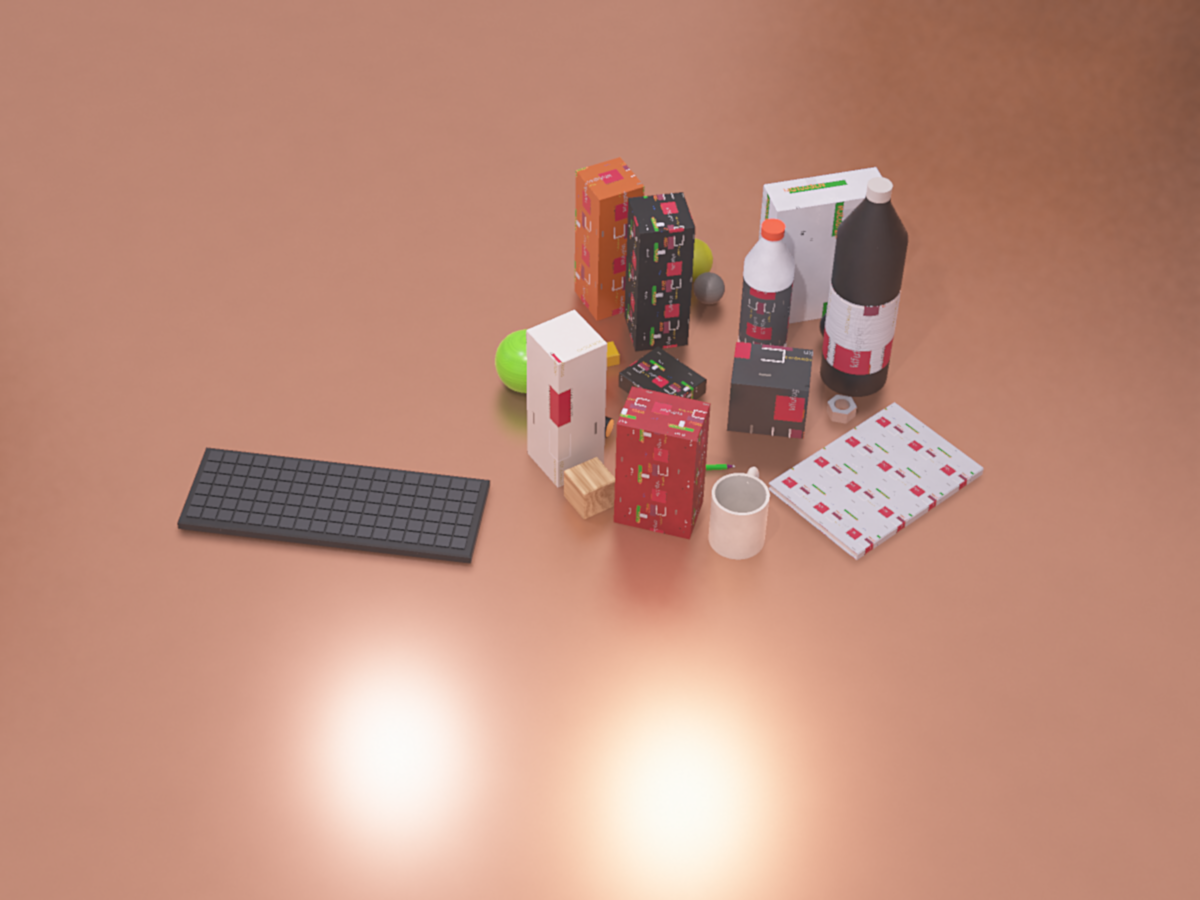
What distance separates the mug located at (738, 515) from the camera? 2.49 m
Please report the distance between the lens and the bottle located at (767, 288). 2.70 m
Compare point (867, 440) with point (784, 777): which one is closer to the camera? Point (784, 777)
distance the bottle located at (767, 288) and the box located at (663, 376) 0.17 m
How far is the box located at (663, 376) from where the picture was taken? 2.73 m
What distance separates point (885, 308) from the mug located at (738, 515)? 0.35 m
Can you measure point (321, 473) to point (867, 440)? 0.68 m
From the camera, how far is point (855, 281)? 2.62 m
